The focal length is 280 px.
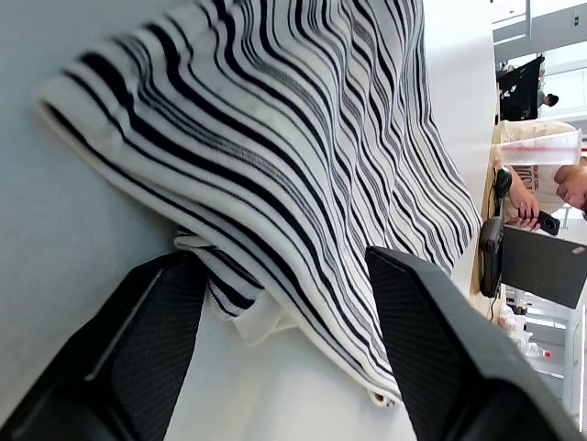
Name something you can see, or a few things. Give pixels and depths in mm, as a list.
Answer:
- layered shirt [303, 147]: 93 mm

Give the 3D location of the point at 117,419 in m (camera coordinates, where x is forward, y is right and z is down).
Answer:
(0.054, -0.034, 0.035)

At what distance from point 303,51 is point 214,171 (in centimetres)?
6.2

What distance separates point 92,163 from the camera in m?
0.069

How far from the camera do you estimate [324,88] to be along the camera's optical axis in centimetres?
10.5

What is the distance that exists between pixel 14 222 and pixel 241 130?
0.060 metres

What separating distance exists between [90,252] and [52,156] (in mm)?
25

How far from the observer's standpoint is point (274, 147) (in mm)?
87

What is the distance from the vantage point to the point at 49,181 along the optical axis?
0.066 meters

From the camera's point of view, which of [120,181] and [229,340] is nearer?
[120,181]

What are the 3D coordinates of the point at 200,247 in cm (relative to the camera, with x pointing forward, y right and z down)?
(7.9, -2.6, 0.3)

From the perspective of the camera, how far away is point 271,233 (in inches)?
3.18

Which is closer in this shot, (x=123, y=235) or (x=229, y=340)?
(x=123, y=235)

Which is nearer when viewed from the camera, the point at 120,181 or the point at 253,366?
the point at 120,181

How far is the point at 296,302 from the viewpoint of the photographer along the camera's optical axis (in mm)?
101

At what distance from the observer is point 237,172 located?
79mm

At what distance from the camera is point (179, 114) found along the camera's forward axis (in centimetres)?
7.3

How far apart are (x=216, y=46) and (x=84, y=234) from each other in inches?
2.50
